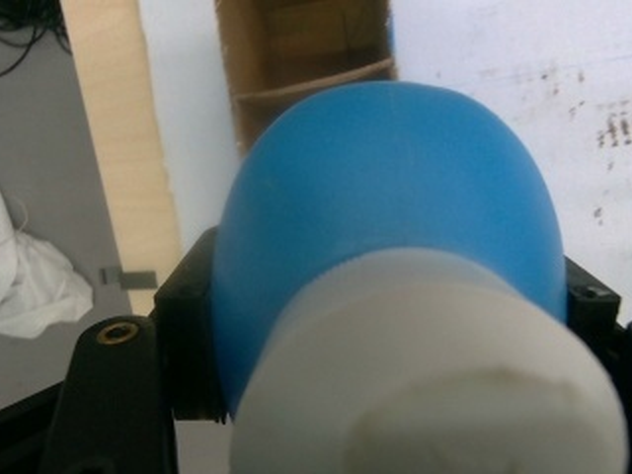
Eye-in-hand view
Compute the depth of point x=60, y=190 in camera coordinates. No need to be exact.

Point x=60, y=190 sits about 120 centimetres away.

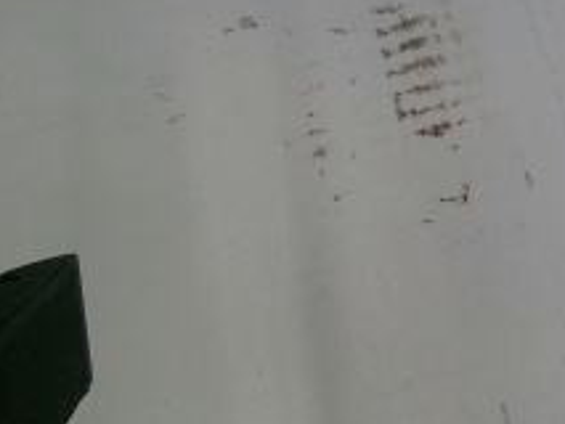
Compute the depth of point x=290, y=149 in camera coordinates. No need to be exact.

Point x=290, y=149 sits about 27 centimetres away.

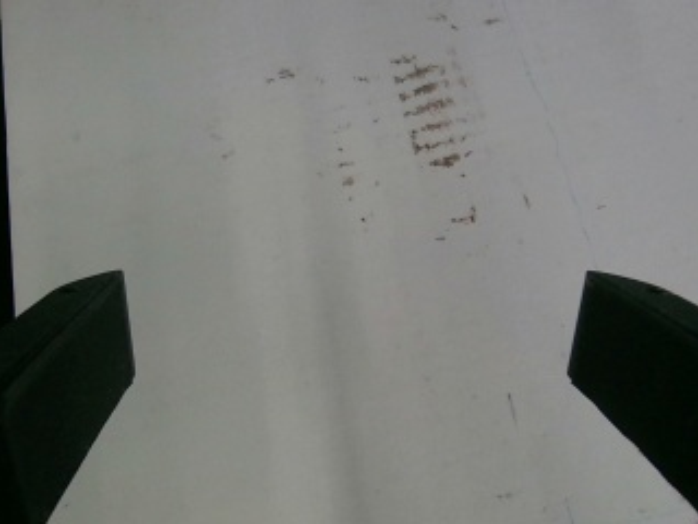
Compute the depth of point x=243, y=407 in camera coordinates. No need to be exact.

Point x=243, y=407 sits about 23 centimetres away.

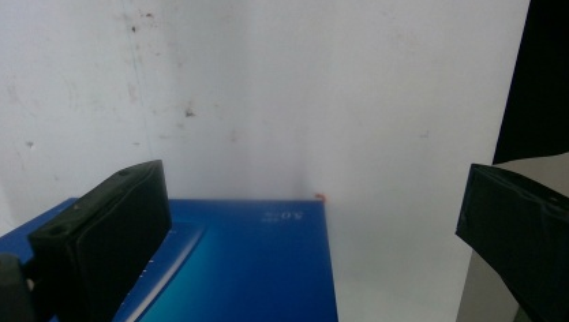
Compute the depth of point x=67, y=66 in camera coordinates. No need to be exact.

Point x=67, y=66 sits about 24 centimetres away.

